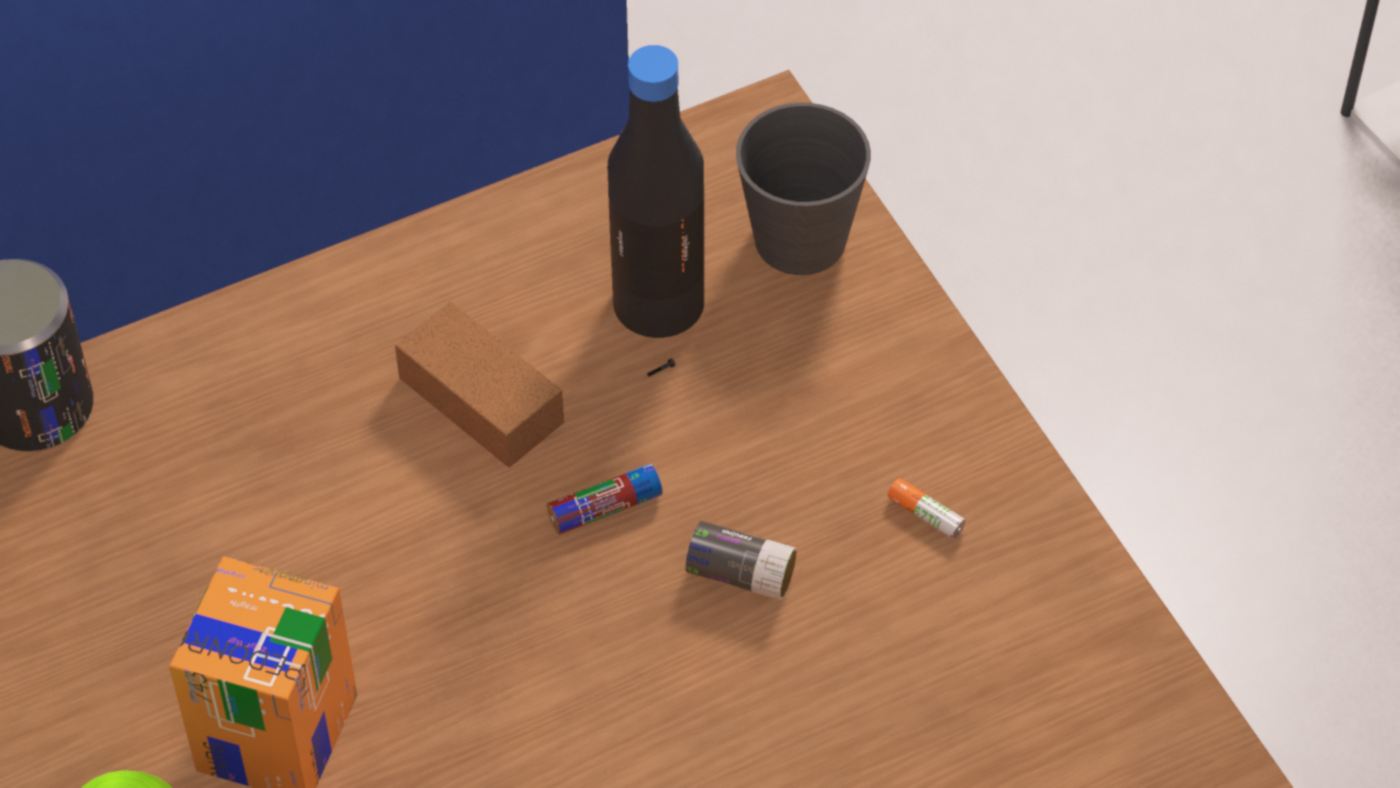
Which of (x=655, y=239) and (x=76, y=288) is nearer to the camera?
(x=655, y=239)

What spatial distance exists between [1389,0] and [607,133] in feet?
2.998

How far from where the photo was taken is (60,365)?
1.989 metres

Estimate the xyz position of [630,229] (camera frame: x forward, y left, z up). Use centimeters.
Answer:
(201.0, 4.3, 10.2)

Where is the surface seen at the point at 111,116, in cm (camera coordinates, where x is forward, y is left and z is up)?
(237.4, 43.2, 20.4)

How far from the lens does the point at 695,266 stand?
2052 mm

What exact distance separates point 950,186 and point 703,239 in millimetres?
1006

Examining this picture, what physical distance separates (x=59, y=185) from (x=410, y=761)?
2.261 feet

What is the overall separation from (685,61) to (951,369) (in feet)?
3.599

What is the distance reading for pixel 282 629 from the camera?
182.3cm

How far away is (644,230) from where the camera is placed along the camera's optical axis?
78.94 inches

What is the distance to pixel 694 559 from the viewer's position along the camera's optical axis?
196.3 centimetres

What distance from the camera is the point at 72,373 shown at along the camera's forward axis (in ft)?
6.584

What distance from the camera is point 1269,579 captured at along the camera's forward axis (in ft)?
9.073

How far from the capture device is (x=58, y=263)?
2467 millimetres

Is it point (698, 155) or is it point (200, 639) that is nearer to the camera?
point (200, 639)

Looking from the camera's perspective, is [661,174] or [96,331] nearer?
[661,174]
